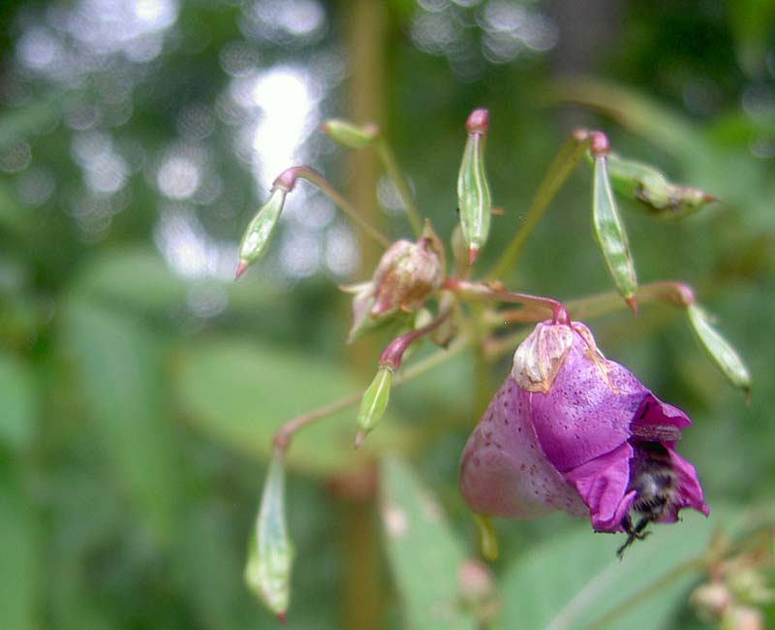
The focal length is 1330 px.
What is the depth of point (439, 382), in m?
0.36
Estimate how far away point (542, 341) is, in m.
0.16
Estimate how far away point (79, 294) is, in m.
0.32
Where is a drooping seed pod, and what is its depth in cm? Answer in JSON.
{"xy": [609, 225], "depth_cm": 17.1}
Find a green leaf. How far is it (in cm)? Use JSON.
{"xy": [126, 406], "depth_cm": 29.2}
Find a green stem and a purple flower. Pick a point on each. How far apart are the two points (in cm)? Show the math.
Green stem: at (542, 200), depth ~ 18.6 cm
Purple flower: at (578, 440), depth ~ 15.6 cm
Gap across the image ~ 3.1 cm
Depth gap = 18.6 - 15.6 = 3.0 cm
Straight-line distance = sqrt(gap across the image**2 + depth gap**2) = sqrt(3.1**2 + 3.0**2) = 4.3 cm
